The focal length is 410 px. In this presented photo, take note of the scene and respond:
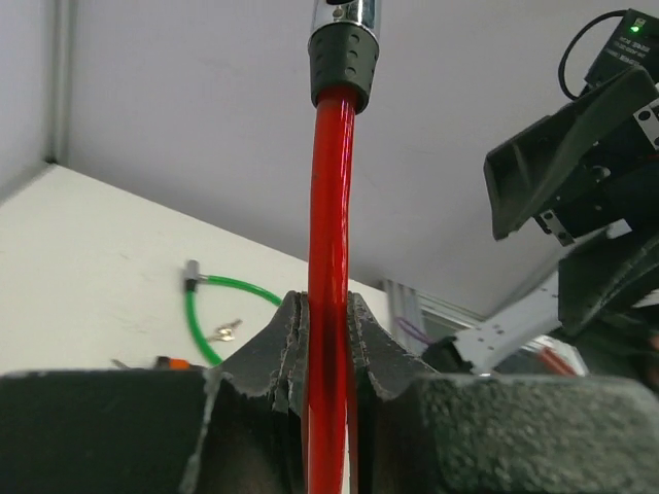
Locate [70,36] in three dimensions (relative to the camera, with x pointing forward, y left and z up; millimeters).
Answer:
(652, 424, 351)

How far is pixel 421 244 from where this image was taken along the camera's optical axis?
2.865 ft

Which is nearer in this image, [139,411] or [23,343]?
[139,411]

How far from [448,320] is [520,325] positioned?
360 millimetres

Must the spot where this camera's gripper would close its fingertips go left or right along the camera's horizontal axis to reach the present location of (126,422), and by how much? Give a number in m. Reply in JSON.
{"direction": "left", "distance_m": 0.016}

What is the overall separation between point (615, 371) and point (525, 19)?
2.65 m

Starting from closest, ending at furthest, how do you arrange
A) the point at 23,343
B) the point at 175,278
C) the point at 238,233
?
the point at 23,343, the point at 175,278, the point at 238,233

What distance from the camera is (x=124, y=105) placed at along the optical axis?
721mm

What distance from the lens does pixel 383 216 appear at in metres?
0.84

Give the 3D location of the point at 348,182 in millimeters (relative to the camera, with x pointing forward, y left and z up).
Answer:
(131, -6, 22)

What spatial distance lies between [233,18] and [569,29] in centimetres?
52.0

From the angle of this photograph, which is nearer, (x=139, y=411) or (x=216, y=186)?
(x=139, y=411)

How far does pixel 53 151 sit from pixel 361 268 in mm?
662

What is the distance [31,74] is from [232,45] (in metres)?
0.32

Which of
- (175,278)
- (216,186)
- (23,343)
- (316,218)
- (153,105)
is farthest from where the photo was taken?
(216,186)

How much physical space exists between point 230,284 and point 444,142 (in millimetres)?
461

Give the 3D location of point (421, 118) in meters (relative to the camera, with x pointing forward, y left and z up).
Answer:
(0.708, -0.161, 0.232)

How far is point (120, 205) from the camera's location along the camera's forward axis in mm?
740

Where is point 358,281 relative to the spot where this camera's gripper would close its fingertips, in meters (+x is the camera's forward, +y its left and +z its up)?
(0.794, -0.067, -0.053)

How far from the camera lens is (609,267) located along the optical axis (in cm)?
25.9

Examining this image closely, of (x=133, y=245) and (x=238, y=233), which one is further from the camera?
(x=238, y=233)

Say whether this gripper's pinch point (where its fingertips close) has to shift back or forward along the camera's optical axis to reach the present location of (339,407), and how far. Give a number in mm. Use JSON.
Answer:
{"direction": "back", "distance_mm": 29}

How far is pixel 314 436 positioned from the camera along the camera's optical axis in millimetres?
121

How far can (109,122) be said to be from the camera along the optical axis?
742 millimetres

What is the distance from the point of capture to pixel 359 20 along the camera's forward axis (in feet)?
0.45

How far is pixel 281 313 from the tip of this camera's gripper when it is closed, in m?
0.04

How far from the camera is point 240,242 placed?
0.81 m
